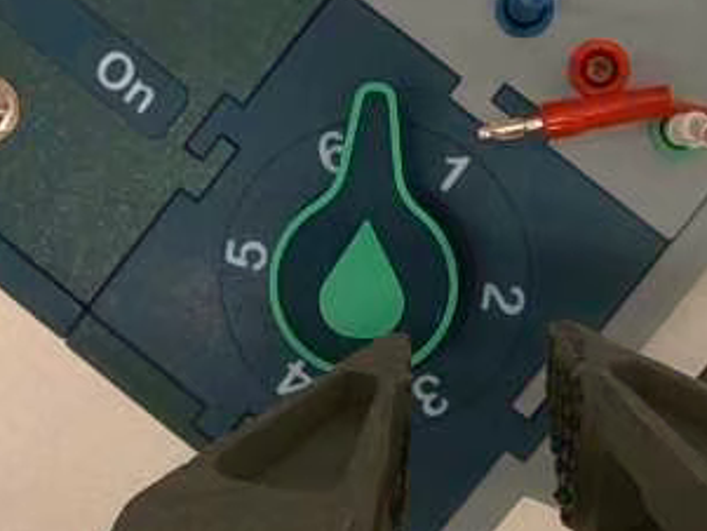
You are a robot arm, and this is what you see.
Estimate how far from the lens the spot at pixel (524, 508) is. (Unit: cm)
32.9 centimetres or so.

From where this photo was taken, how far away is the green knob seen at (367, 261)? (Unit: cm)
Roughly 21.8 centimetres.

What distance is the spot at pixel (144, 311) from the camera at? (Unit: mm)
Its depth is about 246 millimetres.

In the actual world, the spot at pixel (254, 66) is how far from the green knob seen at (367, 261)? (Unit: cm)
About 5.7 centimetres, straight-line.

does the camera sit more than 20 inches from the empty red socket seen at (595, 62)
No

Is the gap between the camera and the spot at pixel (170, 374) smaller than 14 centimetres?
No

